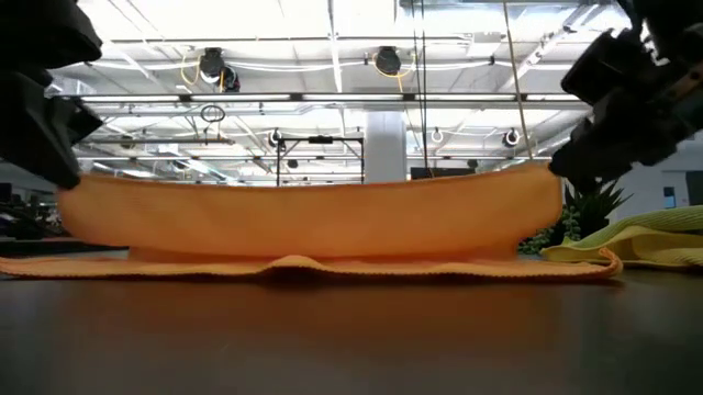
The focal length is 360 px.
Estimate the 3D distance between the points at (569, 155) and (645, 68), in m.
0.10
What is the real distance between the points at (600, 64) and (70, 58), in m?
0.45
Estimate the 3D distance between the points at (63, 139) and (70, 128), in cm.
8.7
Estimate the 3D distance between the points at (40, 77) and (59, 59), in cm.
2.1
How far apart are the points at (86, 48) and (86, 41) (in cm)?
0.9
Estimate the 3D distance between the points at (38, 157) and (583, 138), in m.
0.41
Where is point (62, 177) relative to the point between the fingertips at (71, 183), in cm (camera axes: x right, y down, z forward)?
-0.3, -0.4, -0.6
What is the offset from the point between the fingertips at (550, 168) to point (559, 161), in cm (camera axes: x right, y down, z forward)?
0.5, -0.5, -0.4
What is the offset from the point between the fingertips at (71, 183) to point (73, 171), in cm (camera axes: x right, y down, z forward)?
0.2, -0.9, -0.1
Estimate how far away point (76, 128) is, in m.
0.34
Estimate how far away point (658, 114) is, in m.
0.27
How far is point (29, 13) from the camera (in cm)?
24.8
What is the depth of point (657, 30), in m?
0.32
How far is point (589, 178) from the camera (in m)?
0.38
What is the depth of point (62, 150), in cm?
26.4
